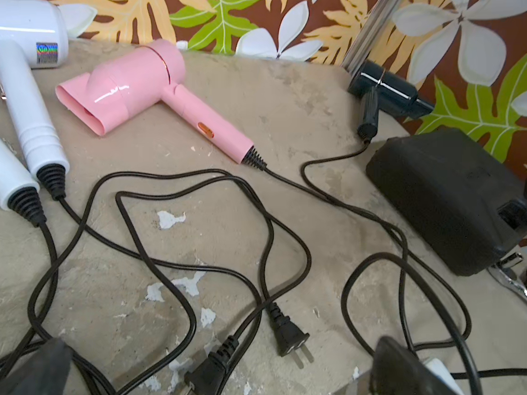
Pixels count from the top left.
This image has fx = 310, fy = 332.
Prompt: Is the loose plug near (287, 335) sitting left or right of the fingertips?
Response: Right.

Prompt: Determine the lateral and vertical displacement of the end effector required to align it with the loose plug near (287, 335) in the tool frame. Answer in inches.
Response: 2.1 in to the right / 5.5 in down.

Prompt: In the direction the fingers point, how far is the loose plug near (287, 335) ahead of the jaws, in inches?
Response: 4.7 in.

